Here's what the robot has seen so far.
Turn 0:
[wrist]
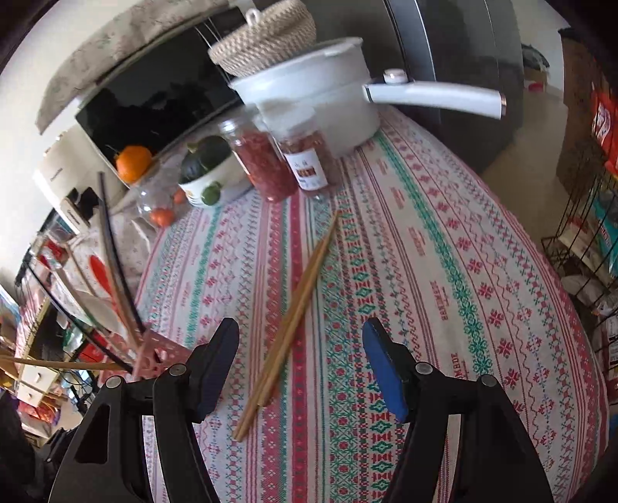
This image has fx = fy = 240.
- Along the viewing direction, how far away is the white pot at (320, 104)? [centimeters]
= 27.3
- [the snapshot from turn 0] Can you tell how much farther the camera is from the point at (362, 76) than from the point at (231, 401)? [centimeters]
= 6.4
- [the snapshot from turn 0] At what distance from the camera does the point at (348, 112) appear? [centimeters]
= 29.3
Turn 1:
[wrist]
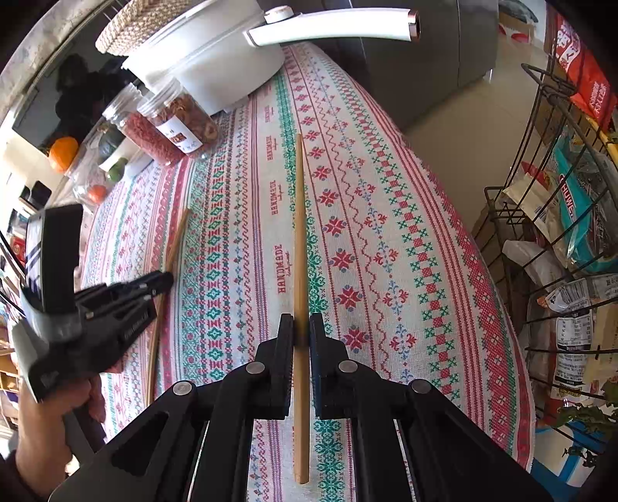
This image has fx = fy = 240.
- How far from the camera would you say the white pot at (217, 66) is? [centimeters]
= 21.6
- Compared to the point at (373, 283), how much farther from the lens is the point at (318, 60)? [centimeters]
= 12.0
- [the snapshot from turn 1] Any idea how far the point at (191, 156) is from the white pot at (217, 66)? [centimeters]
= 13.2
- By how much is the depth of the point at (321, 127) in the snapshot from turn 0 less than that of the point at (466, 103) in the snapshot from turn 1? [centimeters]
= 19.7
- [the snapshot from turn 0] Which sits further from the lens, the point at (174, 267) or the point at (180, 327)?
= point at (174, 267)
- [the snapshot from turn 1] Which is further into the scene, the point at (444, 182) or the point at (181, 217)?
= point at (444, 182)
